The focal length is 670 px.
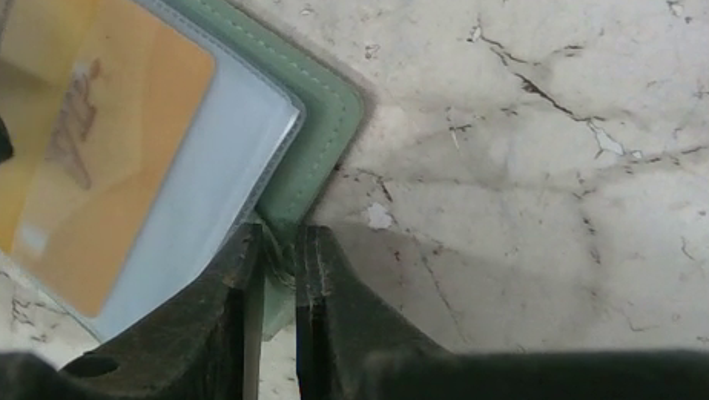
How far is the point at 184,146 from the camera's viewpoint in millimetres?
149

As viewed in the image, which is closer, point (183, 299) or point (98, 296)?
point (183, 299)

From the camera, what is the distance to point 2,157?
0.13 meters

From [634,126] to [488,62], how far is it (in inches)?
1.16

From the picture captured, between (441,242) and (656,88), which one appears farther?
(441,242)

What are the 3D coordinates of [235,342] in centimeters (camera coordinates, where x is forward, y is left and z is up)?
(9.2, 1.7, -2.0)

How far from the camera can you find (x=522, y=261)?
0.463 ft

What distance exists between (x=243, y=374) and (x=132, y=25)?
3.41 inches

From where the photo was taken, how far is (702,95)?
4.72 inches

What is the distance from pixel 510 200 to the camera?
138mm

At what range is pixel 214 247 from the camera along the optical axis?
0.15m

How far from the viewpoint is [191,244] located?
6.16 inches

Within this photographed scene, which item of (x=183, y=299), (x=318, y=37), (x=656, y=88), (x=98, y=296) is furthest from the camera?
(x=98, y=296)

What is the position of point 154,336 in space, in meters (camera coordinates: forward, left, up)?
(0.083, 0.025, -0.017)

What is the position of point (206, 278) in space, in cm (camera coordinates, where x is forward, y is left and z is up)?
(10.8, 2.4, -1.3)

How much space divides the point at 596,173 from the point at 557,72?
21 mm

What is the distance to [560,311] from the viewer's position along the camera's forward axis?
0.464ft

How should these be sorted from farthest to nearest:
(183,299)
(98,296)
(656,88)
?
1. (98,296)
2. (656,88)
3. (183,299)

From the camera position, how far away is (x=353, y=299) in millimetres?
99

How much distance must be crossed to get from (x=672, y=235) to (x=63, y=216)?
140mm

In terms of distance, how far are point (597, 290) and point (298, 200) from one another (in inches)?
2.62

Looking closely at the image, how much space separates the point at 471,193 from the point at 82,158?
0.09 m

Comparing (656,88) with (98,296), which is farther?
(98,296)
